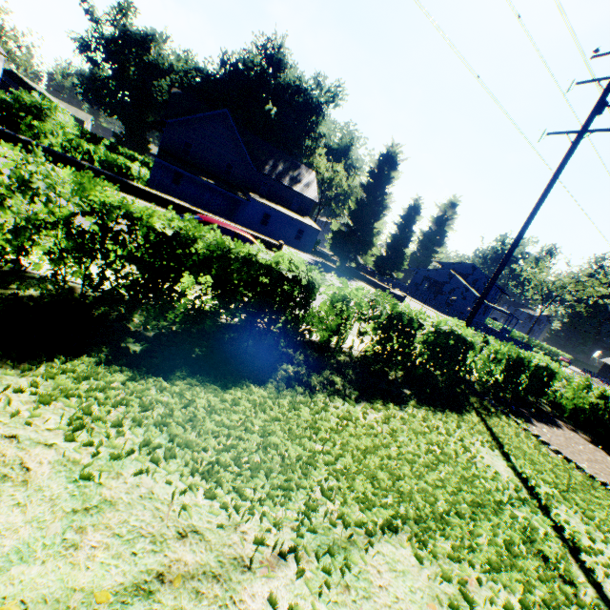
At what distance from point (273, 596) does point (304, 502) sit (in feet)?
3.04

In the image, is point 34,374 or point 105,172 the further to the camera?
point 105,172

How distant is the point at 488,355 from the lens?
973 cm

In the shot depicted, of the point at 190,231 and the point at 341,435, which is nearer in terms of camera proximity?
the point at 341,435

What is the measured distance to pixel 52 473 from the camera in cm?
232

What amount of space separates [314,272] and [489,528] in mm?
4609

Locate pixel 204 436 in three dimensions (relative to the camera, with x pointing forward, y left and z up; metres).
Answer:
(3.23, 1.07, -1.39)

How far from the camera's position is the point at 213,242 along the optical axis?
17.2ft

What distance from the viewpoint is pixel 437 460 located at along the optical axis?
484cm

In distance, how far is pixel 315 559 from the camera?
2.58 meters

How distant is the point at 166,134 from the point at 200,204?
793cm

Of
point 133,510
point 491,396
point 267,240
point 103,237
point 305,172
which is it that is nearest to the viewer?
point 133,510

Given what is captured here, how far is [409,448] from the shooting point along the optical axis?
495 centimetres

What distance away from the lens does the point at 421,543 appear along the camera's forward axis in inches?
127

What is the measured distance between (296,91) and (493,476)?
6160 centimetres

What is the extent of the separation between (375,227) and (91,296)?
118 feet

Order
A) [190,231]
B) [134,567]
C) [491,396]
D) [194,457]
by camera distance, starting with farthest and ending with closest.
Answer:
[491,396] → [190,231] → [194,457] → [134,567]

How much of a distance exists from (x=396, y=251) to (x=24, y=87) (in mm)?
78564

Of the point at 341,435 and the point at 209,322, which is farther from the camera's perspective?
the point at 209,322

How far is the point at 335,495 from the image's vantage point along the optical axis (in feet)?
10.9

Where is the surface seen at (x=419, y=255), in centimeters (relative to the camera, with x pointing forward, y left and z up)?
(7825, -2947, 1259)

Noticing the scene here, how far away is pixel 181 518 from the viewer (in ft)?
7.94

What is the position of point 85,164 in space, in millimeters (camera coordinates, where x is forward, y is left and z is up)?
(16406, 11818, 7562)
